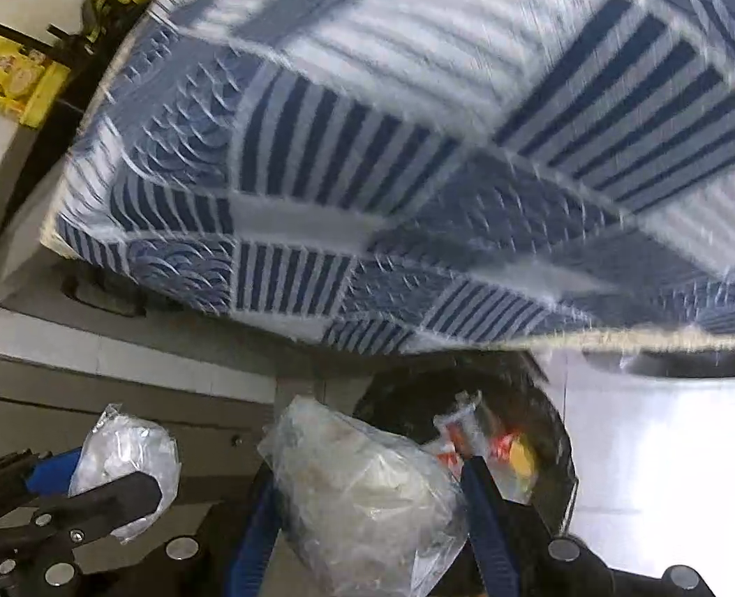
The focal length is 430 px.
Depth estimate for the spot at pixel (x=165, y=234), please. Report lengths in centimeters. Its depth is about 24.1 centimeters.
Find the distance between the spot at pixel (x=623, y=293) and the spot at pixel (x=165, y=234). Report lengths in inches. Estimated: 11.1 inches.
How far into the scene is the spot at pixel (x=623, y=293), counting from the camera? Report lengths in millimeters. That's 233 millimeters.
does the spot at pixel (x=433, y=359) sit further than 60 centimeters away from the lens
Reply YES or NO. NO.
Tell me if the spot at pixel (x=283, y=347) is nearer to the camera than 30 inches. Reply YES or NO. NO.
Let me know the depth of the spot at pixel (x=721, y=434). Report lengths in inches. The spot at pixel (x=721, y=434) sits about 23.8 inches away.
